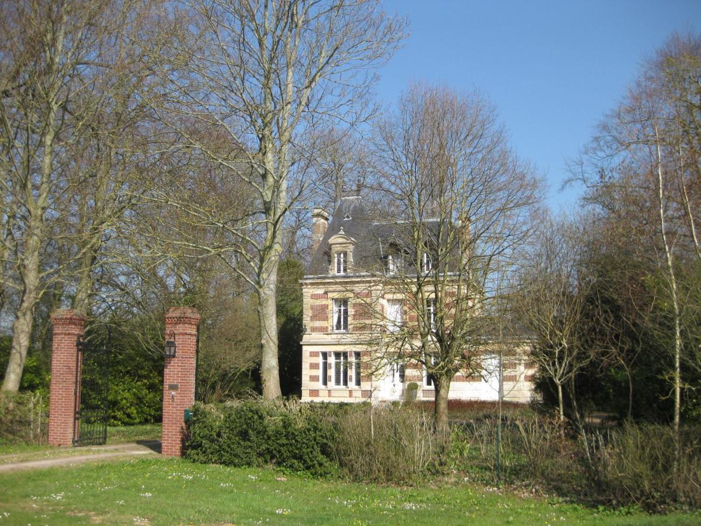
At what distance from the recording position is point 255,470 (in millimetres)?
12859

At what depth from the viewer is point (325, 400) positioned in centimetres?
3328

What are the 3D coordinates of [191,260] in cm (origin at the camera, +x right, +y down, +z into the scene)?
(-546, -9, 2250)

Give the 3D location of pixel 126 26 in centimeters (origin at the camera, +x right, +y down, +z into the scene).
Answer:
(-717, -756, 2092)

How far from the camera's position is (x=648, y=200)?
635 inches

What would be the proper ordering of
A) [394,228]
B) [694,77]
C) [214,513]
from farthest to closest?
[394,228]
[694,77]
[214,513]

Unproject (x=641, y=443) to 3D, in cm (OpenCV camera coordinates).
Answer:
(454, 281, 1020)

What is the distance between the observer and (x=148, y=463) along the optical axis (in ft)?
42.9

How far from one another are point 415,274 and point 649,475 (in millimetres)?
12236

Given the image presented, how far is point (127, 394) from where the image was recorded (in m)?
24.1

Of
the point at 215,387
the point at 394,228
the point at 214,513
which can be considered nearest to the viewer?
the point at 214,513

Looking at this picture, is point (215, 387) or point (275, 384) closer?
point (275, 384)

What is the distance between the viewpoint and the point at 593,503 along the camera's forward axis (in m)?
10.3

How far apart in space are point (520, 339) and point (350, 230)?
50.5 feet

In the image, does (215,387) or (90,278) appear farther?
(215,387)

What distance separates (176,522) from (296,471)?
4289 millimetres

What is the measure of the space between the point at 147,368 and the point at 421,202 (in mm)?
13209

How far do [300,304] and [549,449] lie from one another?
2613cm

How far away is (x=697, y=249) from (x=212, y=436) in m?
9.93

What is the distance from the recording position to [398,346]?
17.8 meters

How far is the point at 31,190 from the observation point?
20047 mm

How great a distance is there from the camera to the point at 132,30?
20641 millimetres

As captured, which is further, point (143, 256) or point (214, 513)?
point (143, 256)
